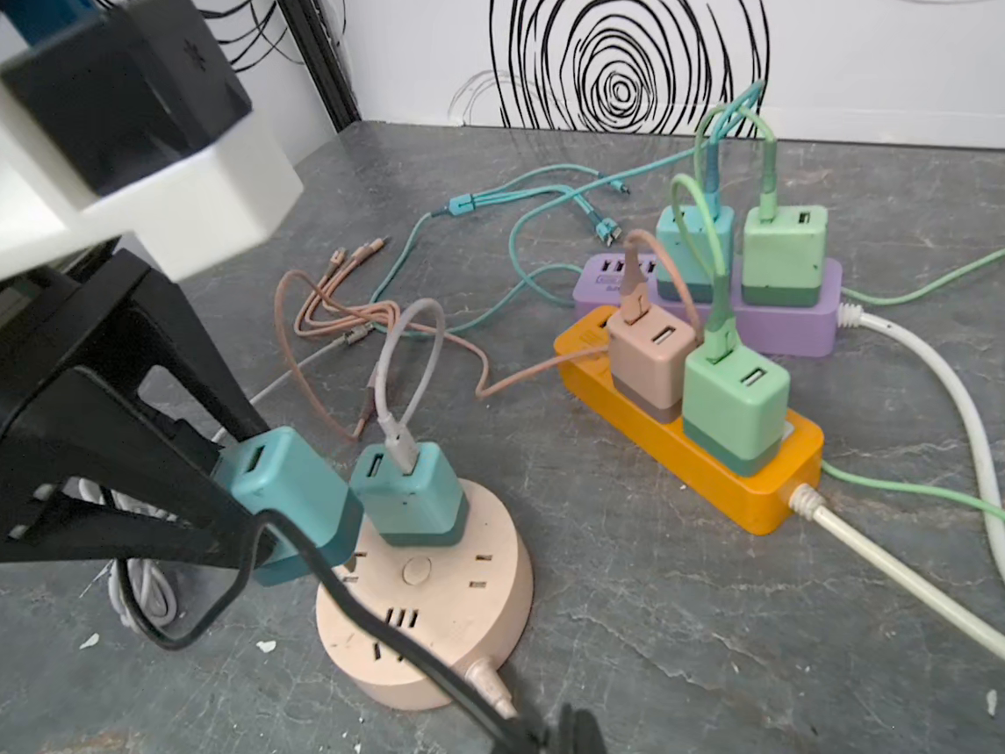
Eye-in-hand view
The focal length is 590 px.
If this image loads line by line from the bottom up, which of the plug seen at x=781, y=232 or the orange power strip appears on screen first? Return JSON. Answer: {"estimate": "the orange power strip"}
If a banner gradually covered the image from the bottom up, which of the plug or the orange power strip would be hidden first? Return JSON. Answer: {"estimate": "the orange power strip"}
